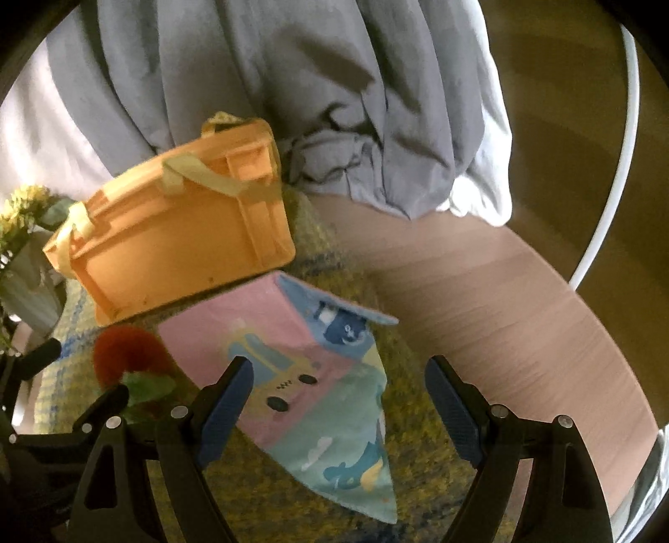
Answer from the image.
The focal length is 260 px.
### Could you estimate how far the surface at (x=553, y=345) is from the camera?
Close to 18.6 cm.

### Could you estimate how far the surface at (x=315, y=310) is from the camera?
Close to 16.9 cm.

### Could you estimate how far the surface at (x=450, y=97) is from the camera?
Close to 22.7 cm.

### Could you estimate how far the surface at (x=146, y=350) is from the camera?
Close to 15.7 cm.

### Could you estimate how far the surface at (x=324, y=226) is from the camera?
Close to 34.2 cm.

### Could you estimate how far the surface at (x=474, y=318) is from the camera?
Close to 22.3 cm.

